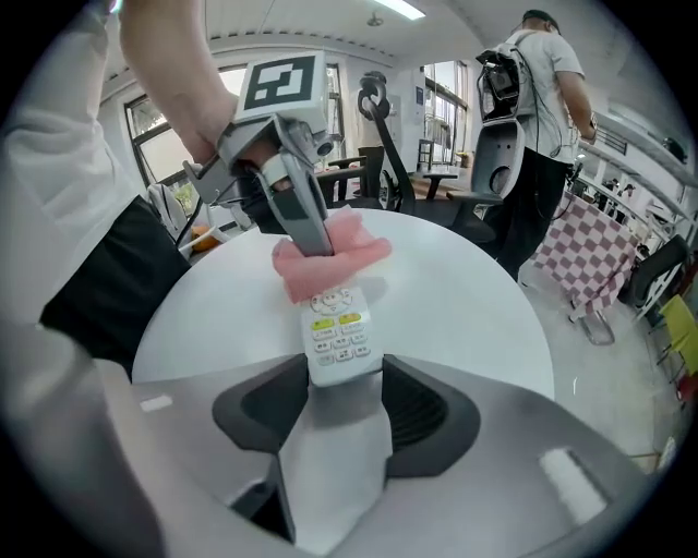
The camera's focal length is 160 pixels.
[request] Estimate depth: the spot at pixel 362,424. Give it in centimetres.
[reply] 8 centimetres
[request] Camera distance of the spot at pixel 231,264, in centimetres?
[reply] 23 centimetres
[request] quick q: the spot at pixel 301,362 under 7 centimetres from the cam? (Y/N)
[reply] N
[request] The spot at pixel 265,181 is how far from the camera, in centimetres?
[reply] 11 centimetres
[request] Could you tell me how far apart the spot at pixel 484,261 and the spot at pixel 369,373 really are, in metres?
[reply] 0.21 metres
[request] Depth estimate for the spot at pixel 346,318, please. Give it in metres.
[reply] 0.11 metres
